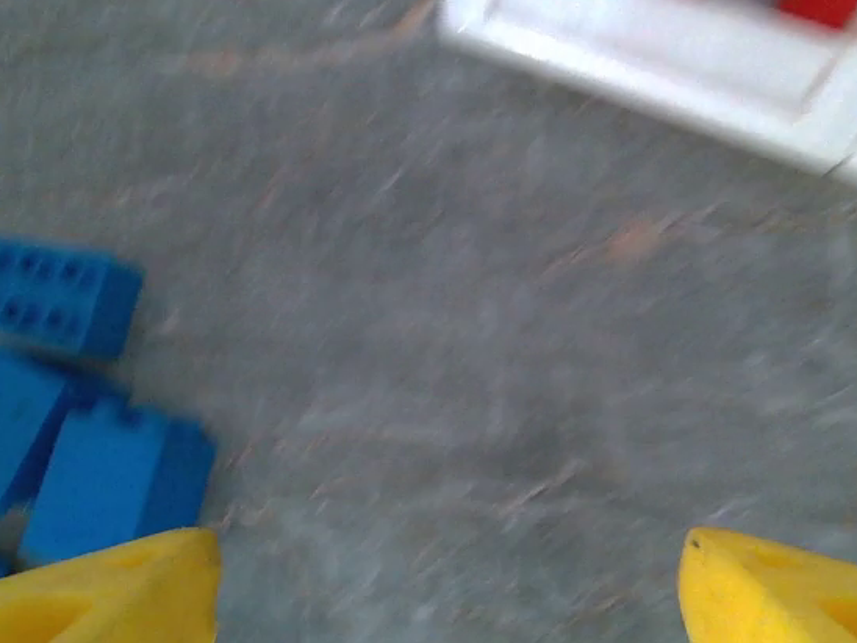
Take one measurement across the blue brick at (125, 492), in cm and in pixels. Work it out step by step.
True span ≈ 4.4 cm
Edge pixels: (49, 465), (198, 518)
Span in pixels = √((198 - 49)² + (518 - 465)²) = 158 px
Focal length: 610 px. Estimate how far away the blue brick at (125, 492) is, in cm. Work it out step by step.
Distance = focal length · true span / span in pixels = 610 · 4.4 / 158 = 17.0 cm
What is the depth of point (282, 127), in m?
0.218
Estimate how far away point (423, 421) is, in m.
0.190
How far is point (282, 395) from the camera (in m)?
0.198
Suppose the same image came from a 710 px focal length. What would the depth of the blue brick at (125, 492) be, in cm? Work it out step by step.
Distance = focal length · true span / span in pixels = 710 · 4.4 / 158 = 19.8 cm
